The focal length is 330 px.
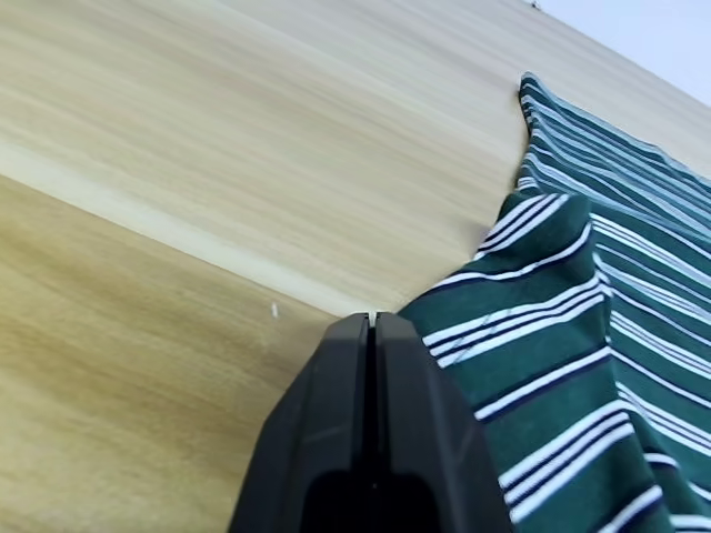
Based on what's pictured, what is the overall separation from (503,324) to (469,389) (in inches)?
1.06

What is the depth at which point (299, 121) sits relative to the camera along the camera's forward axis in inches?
6.18

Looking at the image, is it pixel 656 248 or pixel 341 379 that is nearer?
pixel 341 379

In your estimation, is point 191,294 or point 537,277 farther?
point 537,277

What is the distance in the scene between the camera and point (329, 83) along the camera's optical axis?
187 millimetres

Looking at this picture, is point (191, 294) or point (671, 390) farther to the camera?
point (671, 390)

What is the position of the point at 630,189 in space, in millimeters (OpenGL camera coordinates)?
(188, 70, -235)

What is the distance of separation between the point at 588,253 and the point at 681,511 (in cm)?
8.8

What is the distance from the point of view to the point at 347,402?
0.062 metres

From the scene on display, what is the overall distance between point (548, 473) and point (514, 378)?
0.079ft

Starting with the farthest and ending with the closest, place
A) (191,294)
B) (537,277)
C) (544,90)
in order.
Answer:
(544,90)
(537,277)
(191,294)

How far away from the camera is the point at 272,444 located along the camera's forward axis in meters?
0.059

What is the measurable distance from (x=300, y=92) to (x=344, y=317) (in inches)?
5.23

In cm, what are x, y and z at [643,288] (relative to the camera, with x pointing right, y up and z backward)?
(13.4, 0.1, -15.9)

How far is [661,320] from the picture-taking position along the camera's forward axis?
0.149 metres

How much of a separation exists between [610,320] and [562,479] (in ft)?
0.240

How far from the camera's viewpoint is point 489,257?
0.424 feet

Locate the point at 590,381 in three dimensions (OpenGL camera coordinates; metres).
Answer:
(0.071, -0.028, -0.104)

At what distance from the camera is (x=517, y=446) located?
0.085 metres

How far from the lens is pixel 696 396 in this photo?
12.9 centimetres

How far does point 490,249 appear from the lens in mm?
134

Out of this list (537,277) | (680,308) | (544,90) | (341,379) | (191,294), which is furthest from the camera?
(544,90)

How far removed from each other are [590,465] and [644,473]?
0.050ft
